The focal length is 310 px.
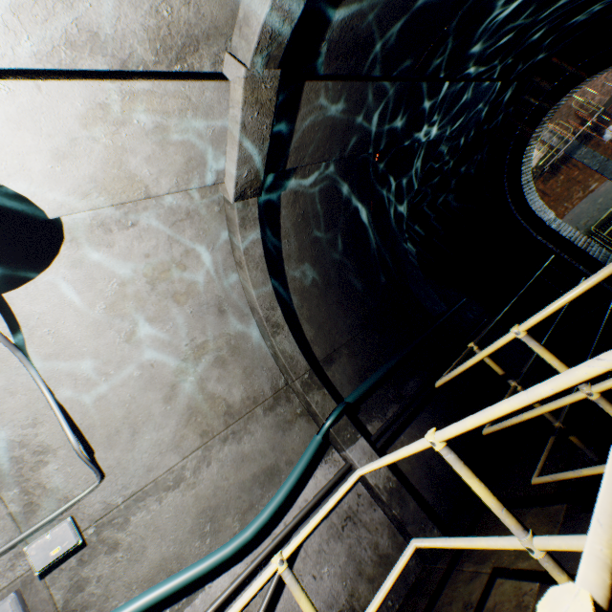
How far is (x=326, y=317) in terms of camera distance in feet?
14.0

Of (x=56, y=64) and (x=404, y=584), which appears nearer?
(x=56, y=64)

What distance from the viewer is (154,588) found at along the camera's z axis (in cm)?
237

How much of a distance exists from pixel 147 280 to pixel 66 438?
1.48 meters

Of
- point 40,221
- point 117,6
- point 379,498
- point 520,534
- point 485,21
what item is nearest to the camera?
point 520,534

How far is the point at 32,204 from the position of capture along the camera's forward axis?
6.36ft

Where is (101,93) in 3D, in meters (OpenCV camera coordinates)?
(-1.18, -1.23, 1.77)

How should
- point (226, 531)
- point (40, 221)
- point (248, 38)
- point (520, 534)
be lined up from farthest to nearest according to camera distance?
point (226, 531)
point (40, 221)
point (248, 38)
point (520, 534)

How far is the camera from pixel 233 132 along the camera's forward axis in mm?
2414

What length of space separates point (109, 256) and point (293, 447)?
8.53ft

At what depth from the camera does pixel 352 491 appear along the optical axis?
3.28m

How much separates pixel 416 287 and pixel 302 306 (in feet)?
7.98

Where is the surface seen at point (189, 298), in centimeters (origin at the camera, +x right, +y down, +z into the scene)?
(-120, -7, 316)

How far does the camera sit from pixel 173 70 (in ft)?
6.61

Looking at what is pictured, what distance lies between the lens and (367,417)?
150 inches

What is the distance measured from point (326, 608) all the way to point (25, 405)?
3052 millimetres

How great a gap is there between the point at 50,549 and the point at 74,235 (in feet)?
7.70

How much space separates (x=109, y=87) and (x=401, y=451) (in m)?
2.61

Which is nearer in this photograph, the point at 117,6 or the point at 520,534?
the point at 520,534

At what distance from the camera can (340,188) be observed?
13.7 feet

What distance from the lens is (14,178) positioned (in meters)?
1.79

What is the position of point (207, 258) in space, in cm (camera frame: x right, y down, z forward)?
(-103, -49, 318)

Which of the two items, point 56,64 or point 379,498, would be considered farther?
point 379,498
